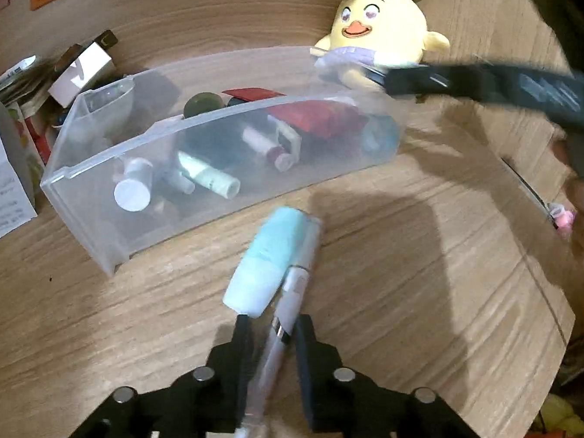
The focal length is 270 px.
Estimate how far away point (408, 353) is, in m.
0.122
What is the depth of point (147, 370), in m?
0.116
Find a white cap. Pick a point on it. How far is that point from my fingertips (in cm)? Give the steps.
Where the fingertips would meet: at (274, 327), depth ≈ 13.1 cm
White cap: at (254, 284), depth ≈ 13.3 cm
Ahead = object depth - fingertip depth = 13.3 - 13.1 = 0.2 cm
Right of the fingertips ≈ -1.0 cm
Down from the fingertips ≈ -2.2 cm
Straight-line distance = √(ahead² + right² + down²) = √(0.2² + (-1.0)² + (-2.2)²) = 2.4 cm
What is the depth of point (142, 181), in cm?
11.7
